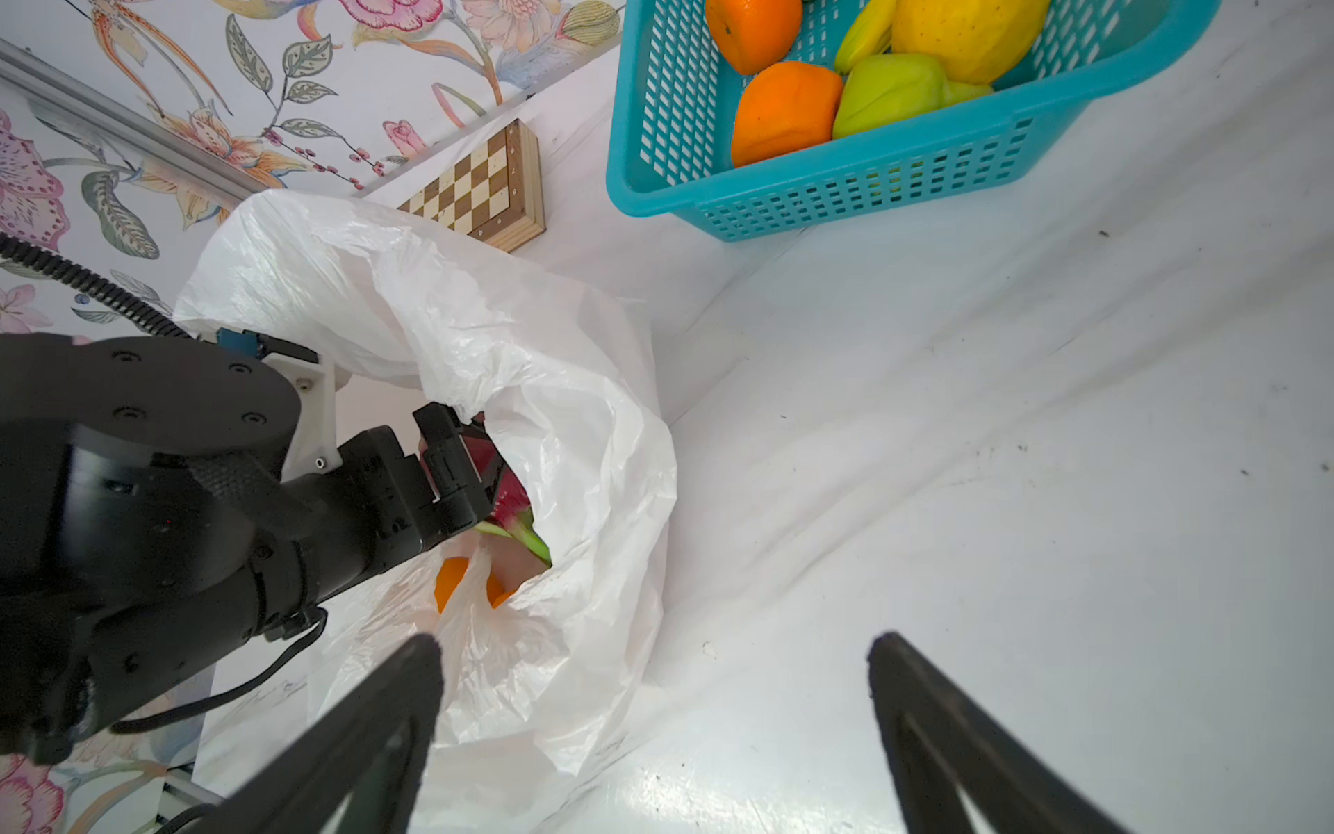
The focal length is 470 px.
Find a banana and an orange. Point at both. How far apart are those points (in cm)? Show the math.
Banana: at (868, 36), depth ~ 31.3 cm
Orange: at (789, 99), depth ~ 28.5 cm
Offset in the image plane ~ 8.4 cm
Depth offset = 31.3 - 28.5 = 2.8 cm
Total distance = sqrt(offset in the image plane**2 + depth offset**2) = sqrt(8.4**2 + 2.8**2) = 8.9 cm
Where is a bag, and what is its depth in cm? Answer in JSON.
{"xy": [433, 314], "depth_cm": 20.7}
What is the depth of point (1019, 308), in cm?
25.8
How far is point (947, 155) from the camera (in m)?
0.237
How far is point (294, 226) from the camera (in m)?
0.226
